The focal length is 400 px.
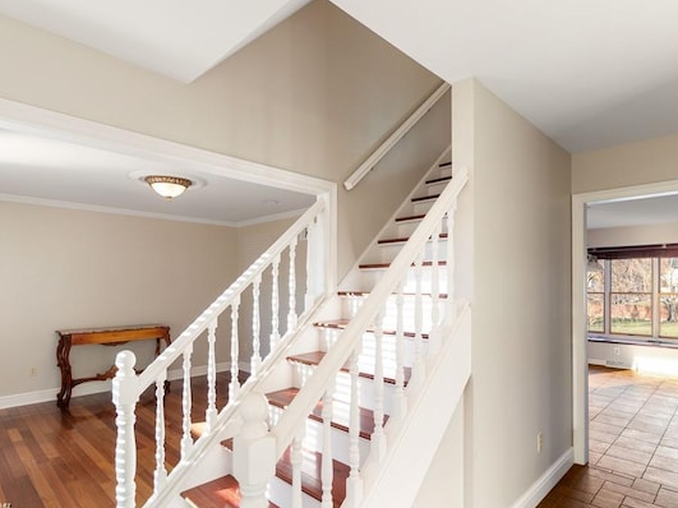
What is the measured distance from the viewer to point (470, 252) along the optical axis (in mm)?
1927

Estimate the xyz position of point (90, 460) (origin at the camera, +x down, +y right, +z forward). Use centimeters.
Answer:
(163, -197, 328)

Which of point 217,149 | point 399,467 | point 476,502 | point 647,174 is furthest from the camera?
point 647,174

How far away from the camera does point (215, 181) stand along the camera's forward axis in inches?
159

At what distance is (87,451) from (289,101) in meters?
3.28

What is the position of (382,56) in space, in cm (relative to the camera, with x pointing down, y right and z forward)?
(-169, 38, 344)

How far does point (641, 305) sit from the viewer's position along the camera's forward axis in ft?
22.5

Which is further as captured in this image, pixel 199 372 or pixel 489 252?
pixel 199 372

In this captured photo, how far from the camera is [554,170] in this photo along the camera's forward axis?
111 inches

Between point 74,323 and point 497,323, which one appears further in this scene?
point 74,323

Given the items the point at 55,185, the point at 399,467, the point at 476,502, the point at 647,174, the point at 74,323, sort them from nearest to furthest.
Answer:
the point at 399,467 < the point at 476,502 < the point at 647,174 < the point at 55,185 < the point at 74,323

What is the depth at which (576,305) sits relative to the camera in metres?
3.02

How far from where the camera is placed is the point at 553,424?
2.72 meters

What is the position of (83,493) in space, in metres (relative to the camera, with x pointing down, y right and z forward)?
(1.61, -1.71, 2.78)

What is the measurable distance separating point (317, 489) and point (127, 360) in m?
1.07

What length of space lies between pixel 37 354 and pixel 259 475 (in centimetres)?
515

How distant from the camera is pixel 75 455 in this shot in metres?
3.37

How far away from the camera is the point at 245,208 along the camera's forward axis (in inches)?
214

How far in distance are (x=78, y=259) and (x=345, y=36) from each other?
14.0ft

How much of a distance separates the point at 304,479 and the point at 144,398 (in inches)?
153

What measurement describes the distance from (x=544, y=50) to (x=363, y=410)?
1884mm

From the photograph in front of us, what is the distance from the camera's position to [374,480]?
1474 mm

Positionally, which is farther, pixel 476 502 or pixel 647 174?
pixel 647 174
